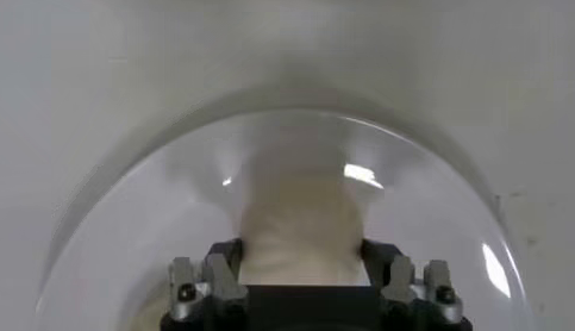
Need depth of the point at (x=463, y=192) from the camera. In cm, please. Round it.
26
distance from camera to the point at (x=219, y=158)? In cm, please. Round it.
24
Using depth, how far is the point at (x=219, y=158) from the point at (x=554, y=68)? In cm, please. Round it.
26
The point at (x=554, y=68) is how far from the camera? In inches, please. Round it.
12
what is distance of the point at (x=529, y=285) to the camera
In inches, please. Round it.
11
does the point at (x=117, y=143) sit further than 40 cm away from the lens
No.
